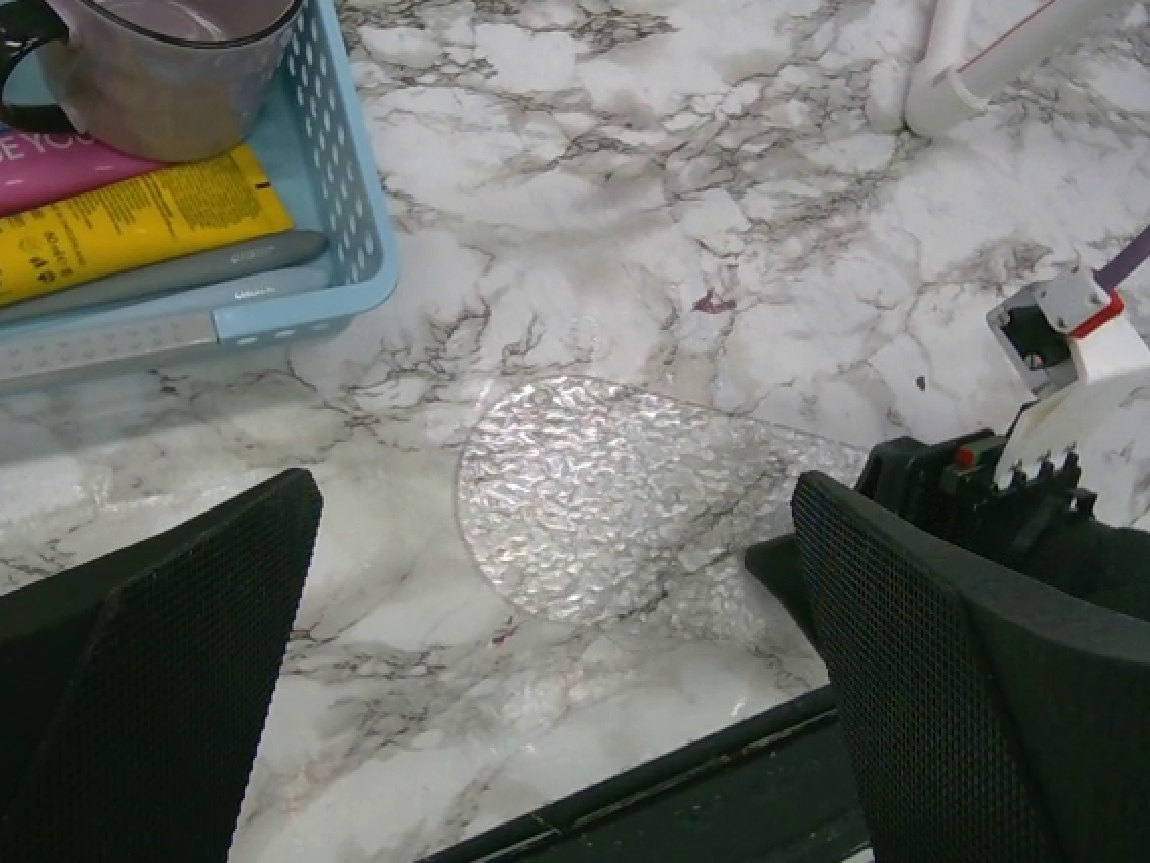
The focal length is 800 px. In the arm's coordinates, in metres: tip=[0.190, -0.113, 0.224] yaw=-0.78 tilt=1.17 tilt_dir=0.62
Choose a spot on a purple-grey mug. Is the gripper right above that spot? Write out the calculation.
Purple-grey mug: at (148, 5)
Where the gripper would land: (391, 553)
Error right in the picture ~ -0.120 m
Error up in the picture ~ 0.225 m
Picture right, in the arm's axes = (cos(yaw), sin(yaw)) = (cos(-0.78), sin(-0.78)) = (0.711, -0.703)
Picture up, in the arm's axes = (-sin(yaw), cos(yaw)) = (0.703, 0.711)
Move = error right * picture right + error up * picture up = -0.120 * (0.711, -0.703) + 0.225 * (0.703, 0.711) = (0.073, 0.244) m
Goal = tip + move = (0.190, -0.113) + (0.073, 0.244) = (0.263, 0.131) m
Length of the move = sqrt(0.073**2 + 0.244**2) = 0.255 m
Lined up (within 0.02 m)? 0.255 >= 0.02, so no
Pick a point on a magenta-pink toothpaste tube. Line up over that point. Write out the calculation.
Magenta-pink toothpaste tube: at (37, 173)
Where the gripper would land: (391, 553)
Error right in the picture ~ -0.146 m
Error up in the picture ~ 0.138 m
Picture right, in the arm's axes = (cos(yaw), sin(yaw)) = (cos(-0.78), sin(-0.78)) = (0.711, -0.703)
Picture up, in the arm's axes = (-sin(yaw), cos(yaw)) = (0.703, 0.711)
Move = error right * picture right + error up * picture up = -0.146 * (0.711, -0.703) + 0.138 * (0.703, 0.711) = (-0.007, 0.201) m
Goal = tip + move = (0.190, -0.113) + (-0.007, 0.201) = (0.183, 0.088) m
Length of the move = sqrt((-0.007)**2 + 0.201**2) = 0.201 m
Already lined up (within 0.02 m)? 0.201 >= 0.02, so no
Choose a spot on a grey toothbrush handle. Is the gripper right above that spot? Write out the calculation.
Grey toothbrush handle: at (197, 266)
Where the gripper would land: (391, 553)
Error right in the picture ~ -0.088 m
Error up in the picture ~ 0.114 m
Picture right, in the arm's axes = (cos(yaw), sin(yaw)) = (cos(-0.78), sin(-0.78)) = (0.711, -0.703)
Picture up, in the arm's axes = (-sin(yaw), cos(yaw)) = (0.703, 0.711)
Move = error right * picture right + error up * picture up = -0.088 * (0.711, -0.703) + 0.114 * (0.703, 0.711) = (0.018, 0.143) m
Goal = tip + move = (0.190, -0.113) + (0.018, 0.143) = (0.208, 0.030) m
Length of the move = sqrt(0.018**2 + 0.143**2) = 0.144 m
Lined up (within 0.02 m)? 0.144 >= 0.02, so no
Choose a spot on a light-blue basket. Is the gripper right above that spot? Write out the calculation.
Light-blue basket: at (331, 154)
Where the gripper would land: (391, 553)
Error right in the picture ~ -0.041 m
Error up in the picture ~ 0.154 m
Picture right, in the arm's axes = (cos(yaw), sin(yaw)) = (cos(-0.78), sin(-0.78)) = (0.711, -0.703)
Picture up, in the arm's axes = (-sin(yaw), cos(yaw)) = (0.703, 0.711)
Move = error right * picture right + error up * picture up = -0.041 * (0.711, -0.703) + 0.154 * (0.703, 0.711) = (0.079, 0.138) m
Goal = tip + move = (0.190, -0.113) + (0.079, 0.138) = (0.269, 0.025) m
Length of the move = sqrt(0.079**2 + 0.138**2) = 0.159 m
Lined up (within 0.02 m)? 0.159 >= 0.02, so no
